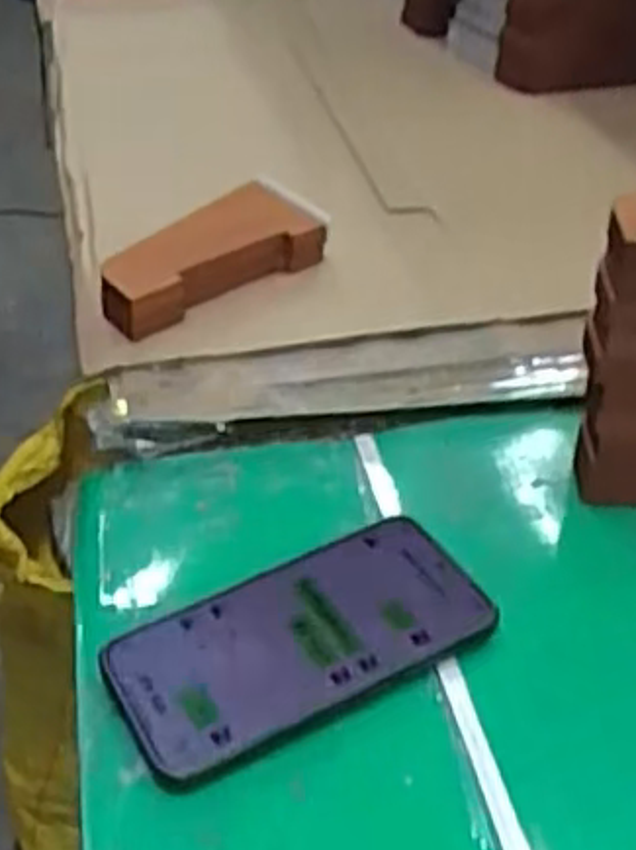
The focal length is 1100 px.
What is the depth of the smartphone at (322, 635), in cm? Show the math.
Opposite edges: (126, 725), (455, 559)
Physical size across the line of sight: about 15.9 cm
Size in the image = sqrt((455 - 126)^2 + (725 - 559)^2) = 369 px
Depth = focal length * physical size / size in the image = 1100 * 15.9 / 369 = 47.4 cm
